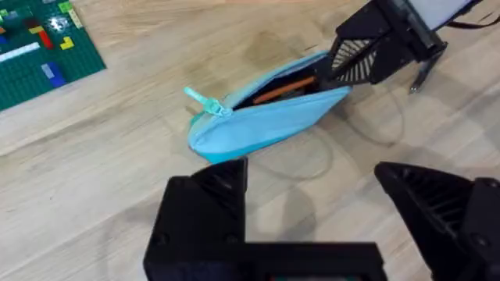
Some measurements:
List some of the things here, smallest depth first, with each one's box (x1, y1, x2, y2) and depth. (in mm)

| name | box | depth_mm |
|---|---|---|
| white lego brick | [41, 64, 55, 79] | 377 |
| blue lego brick | [41, 62, 67, 87] | 380 |
| white lego brick | [0, 42, 40, 62] | 393 |
| green lego baseplate | [0, 0, 105, 110] | 400 |
| orange pencil | [253, 76, 316, 105] | 407 |
| yellow lego brick | [60, 37, 74, 50] | 409 |
| yellow lego brick | [68, 9, 83, 29] | 421 |

